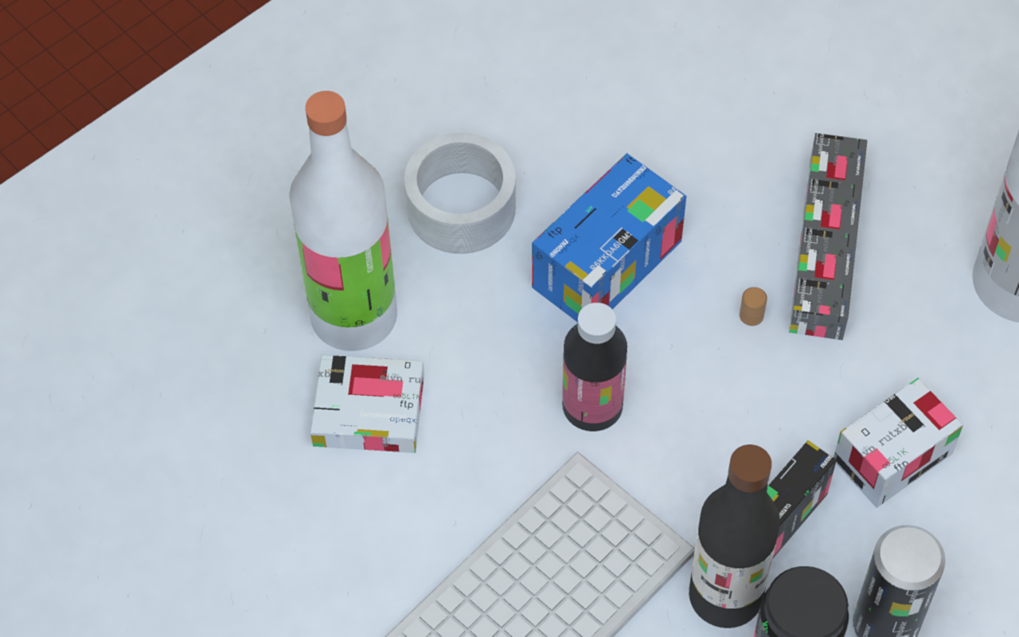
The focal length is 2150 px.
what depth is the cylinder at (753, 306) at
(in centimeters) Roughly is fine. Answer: 184 cm
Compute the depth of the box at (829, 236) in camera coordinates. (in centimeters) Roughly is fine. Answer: 186 cm
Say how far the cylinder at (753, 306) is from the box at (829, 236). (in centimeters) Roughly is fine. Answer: 9 cm
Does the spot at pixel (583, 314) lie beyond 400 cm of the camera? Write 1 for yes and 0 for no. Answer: 0
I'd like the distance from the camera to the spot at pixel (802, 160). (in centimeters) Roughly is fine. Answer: 195 cm
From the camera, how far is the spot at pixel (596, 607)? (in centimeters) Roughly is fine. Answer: 171 cm
